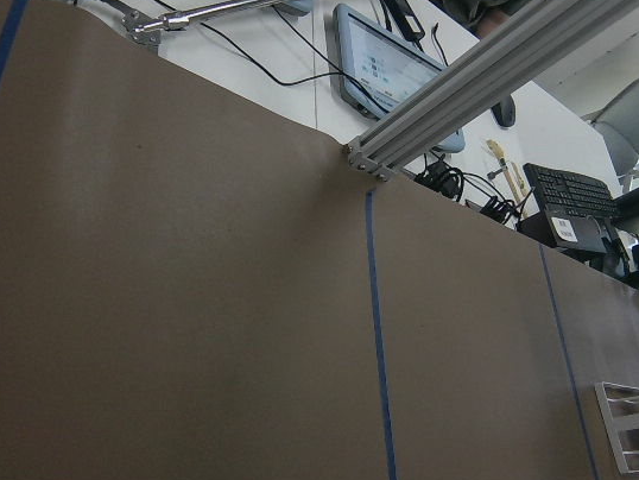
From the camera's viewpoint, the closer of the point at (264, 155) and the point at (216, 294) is the point at (216, 294).
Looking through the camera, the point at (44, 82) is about 465 millimetres away.
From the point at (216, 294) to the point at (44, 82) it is 226 millimetres.
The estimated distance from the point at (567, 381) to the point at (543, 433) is 122 millimetres.
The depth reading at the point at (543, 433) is 707 millimetres.
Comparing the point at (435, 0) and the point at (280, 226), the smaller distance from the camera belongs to the point at (280, 226).
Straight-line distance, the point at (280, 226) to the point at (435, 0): 1237 millimetres.
